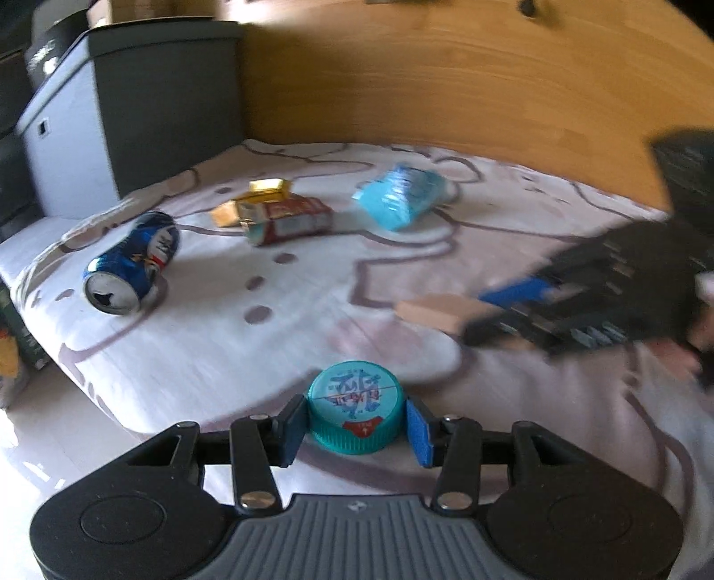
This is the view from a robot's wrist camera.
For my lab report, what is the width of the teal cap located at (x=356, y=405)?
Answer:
41 mm
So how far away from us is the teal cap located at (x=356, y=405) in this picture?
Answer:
136 mm
